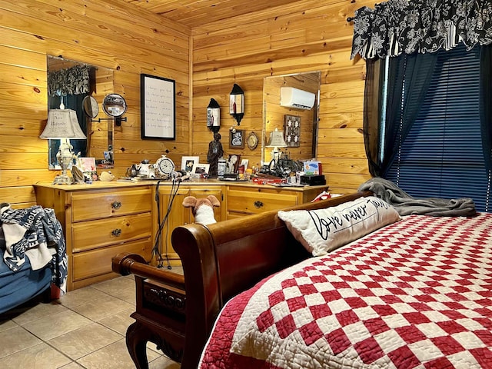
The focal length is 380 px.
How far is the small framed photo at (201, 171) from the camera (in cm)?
401.6
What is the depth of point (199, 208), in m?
1.61
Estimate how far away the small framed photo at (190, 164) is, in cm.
411.3
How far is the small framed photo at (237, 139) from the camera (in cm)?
404.3
